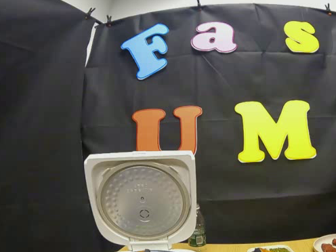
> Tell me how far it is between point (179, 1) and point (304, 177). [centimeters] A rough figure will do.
147 centimeters
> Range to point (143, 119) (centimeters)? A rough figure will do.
104 centimeters
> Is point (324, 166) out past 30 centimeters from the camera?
yes
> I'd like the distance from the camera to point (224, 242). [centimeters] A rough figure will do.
79 centimeters
